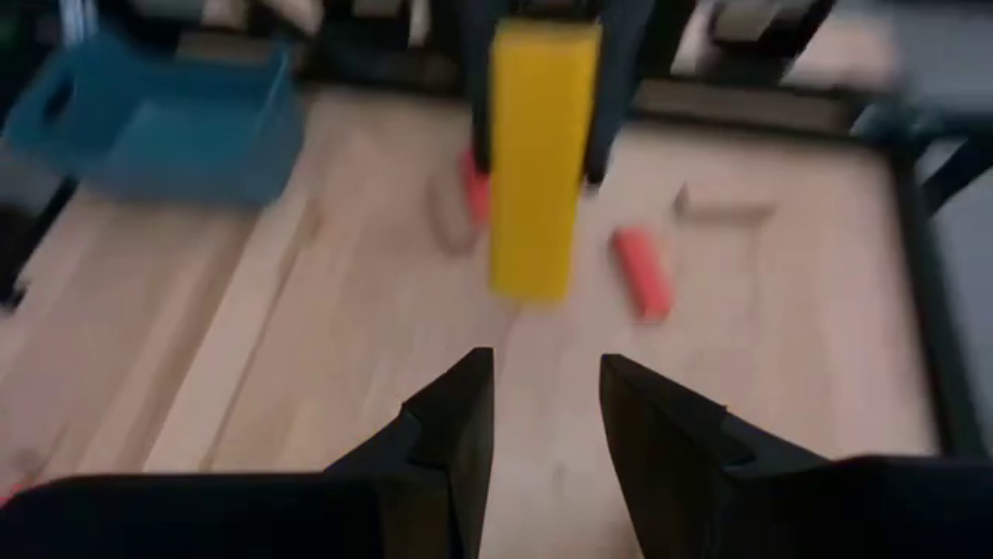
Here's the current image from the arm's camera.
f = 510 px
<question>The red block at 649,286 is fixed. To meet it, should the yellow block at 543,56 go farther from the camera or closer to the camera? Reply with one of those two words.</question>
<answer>farther</answer>
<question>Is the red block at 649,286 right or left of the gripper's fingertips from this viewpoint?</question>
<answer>right</answer>
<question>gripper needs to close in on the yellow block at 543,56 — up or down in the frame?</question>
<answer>up</answer>
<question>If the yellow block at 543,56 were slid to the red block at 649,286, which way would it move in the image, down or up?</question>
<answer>down</answer>
